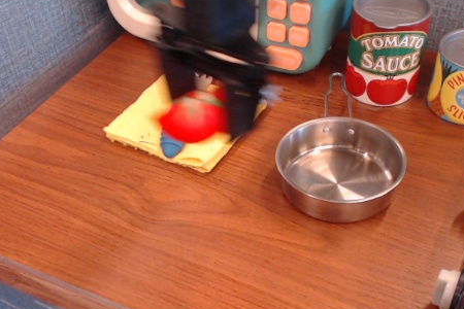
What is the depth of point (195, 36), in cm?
37.7
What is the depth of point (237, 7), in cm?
36.8
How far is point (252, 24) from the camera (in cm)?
38.4
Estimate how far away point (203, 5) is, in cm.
35.7
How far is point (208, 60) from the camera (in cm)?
39.3
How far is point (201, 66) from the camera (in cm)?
39.7
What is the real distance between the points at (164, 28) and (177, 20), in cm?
2.0
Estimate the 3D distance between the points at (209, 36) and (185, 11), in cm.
2.3
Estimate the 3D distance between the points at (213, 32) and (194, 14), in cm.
1.6
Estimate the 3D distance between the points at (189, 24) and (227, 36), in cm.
2.4
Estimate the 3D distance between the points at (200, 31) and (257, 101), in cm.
5.3
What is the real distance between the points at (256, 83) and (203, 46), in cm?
3.9
